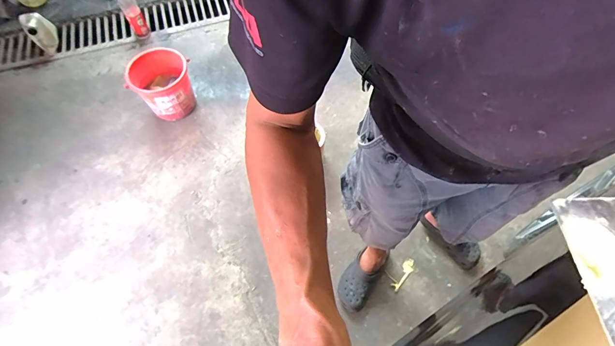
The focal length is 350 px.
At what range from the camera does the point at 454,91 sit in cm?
30.2

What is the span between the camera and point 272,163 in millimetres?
330

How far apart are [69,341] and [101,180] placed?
59.2 cm

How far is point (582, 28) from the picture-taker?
7.93 inches

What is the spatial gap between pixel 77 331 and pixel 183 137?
0.797m

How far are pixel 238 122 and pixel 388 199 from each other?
3.465 feet

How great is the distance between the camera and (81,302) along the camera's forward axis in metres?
1.179

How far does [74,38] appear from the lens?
1.889 metres

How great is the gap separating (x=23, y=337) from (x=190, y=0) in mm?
1859

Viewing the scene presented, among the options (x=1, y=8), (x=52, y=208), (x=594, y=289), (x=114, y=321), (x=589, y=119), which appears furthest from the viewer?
(x=1, y=8)

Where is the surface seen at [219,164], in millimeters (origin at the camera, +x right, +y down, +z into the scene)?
(-367, -37, 1442)

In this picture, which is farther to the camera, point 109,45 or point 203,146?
point 109,45

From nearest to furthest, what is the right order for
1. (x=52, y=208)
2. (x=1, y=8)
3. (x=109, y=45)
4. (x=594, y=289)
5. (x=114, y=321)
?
(x=594, y=289) → (x=114, y=321) → (x=52, y=208) → (x=109, y=45) → (x=1, y=8)

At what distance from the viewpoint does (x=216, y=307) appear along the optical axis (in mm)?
1175

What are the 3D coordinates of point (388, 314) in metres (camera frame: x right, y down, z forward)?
(0.268, 0.469, 1.147)

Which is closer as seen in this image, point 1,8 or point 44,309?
point 44,309

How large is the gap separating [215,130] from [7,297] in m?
0.942

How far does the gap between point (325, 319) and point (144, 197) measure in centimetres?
125.9

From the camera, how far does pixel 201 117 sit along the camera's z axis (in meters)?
1.532

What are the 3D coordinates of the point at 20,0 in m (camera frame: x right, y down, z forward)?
(-1.585, -0.955, 1.916)

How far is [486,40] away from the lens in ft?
0.783

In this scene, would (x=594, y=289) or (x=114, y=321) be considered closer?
(x=594, y=289)

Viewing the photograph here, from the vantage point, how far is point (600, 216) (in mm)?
232
